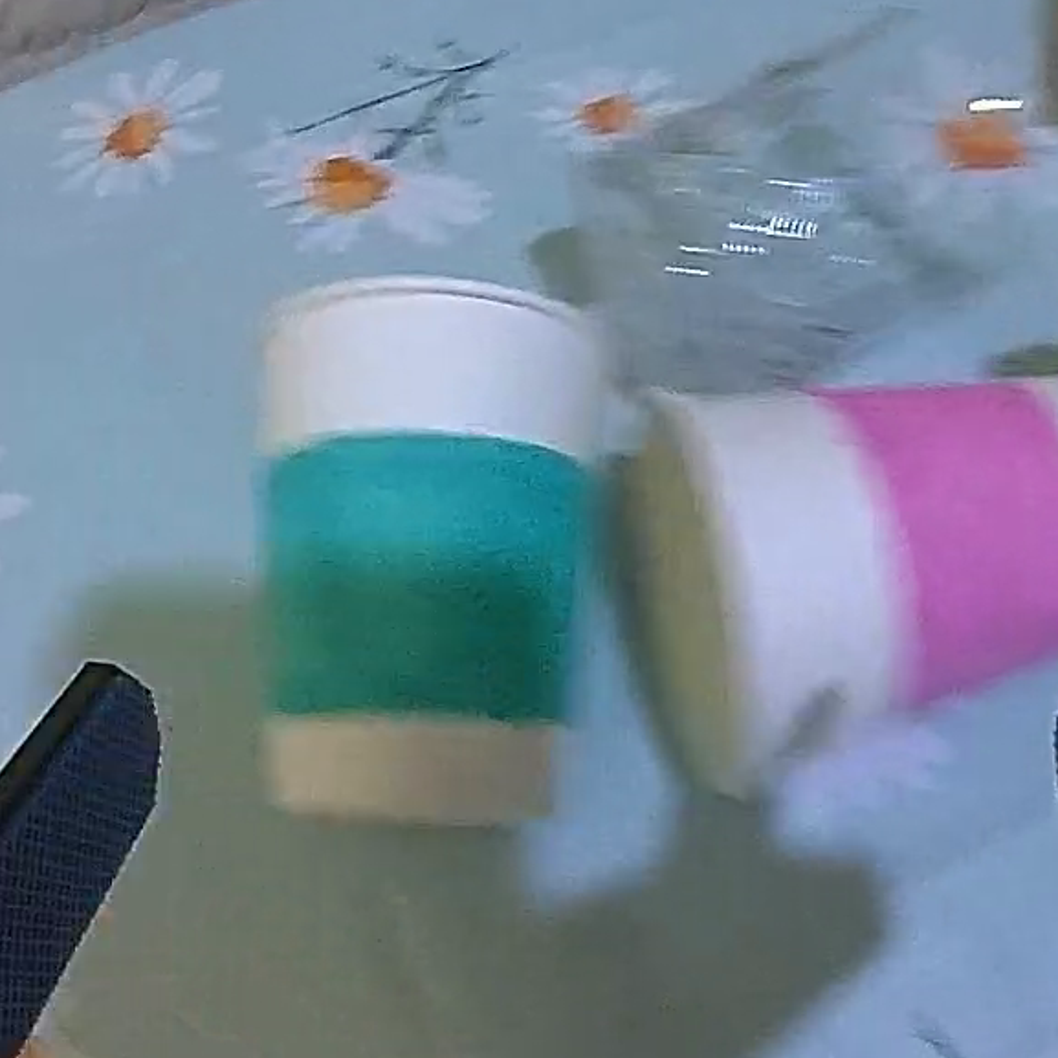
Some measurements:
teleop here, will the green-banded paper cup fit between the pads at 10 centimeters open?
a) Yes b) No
a
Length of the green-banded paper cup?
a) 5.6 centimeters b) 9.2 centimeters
b
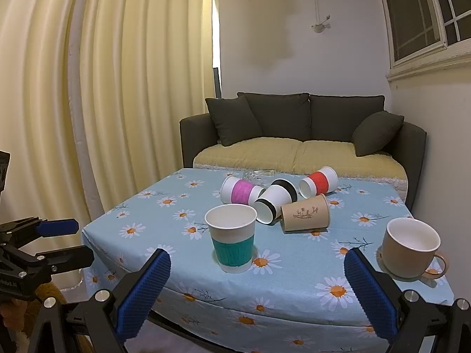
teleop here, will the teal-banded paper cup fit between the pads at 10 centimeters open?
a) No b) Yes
b
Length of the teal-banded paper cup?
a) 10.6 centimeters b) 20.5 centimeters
a
